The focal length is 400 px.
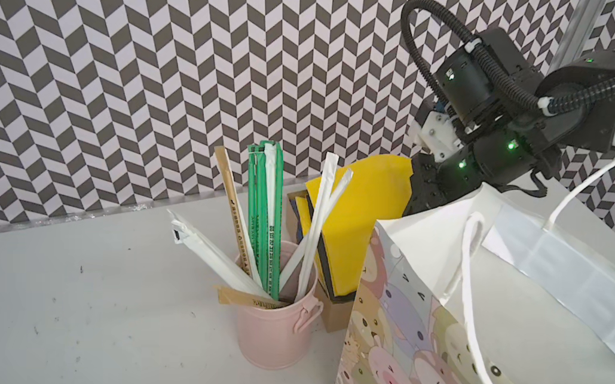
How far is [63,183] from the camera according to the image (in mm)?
630

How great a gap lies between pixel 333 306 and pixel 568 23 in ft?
2.361

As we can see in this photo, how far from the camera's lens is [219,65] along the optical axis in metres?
0.609

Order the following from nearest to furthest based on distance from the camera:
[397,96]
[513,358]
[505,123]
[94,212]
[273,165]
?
[513,358] → [505,123] → [273,165] → [94,212] → [397,96]

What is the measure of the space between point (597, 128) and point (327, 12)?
41.4 cm

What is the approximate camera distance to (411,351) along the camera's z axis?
0.854ft

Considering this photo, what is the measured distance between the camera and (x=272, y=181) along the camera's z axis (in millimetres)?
440

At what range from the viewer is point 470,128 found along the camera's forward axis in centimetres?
42.6

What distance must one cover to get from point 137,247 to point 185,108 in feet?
0.679

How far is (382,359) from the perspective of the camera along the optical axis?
300mm

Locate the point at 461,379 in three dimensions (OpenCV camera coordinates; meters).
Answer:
(0.092, 0.105, 0.220)

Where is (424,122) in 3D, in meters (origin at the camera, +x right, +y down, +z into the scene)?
(0.151, -0.079, 0.506)

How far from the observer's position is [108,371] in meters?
0.456

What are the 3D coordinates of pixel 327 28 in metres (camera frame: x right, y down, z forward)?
(0.037, -0.225, 0.629)

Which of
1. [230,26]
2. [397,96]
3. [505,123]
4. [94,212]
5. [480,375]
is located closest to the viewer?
[480,375]

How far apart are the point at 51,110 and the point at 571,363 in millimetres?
655

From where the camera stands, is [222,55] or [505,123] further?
[222,55]

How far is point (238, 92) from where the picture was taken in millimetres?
639

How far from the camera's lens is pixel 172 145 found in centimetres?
65.1

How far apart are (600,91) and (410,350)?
22.9 cm

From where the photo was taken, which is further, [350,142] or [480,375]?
[350,142]

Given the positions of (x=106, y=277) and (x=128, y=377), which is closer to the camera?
(x=128, y=377)

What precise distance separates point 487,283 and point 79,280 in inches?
20.23
